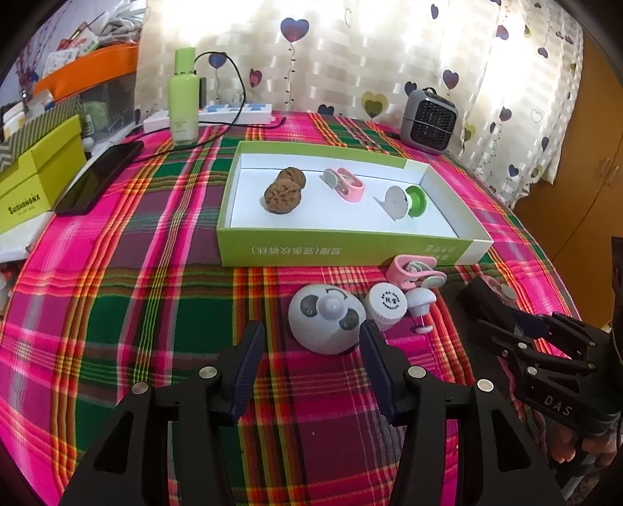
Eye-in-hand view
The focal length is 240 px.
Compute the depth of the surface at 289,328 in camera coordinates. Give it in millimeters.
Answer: 139 millimeters.
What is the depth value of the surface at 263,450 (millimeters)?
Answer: 91 millimeters.
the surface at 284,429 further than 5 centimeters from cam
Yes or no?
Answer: Yes.
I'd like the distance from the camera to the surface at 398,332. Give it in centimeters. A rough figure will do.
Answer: 15 centimeters.
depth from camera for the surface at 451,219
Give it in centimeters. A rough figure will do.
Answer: 24 centimeters.
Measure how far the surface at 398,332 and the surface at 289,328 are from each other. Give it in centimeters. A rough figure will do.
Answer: 7 centimeters.
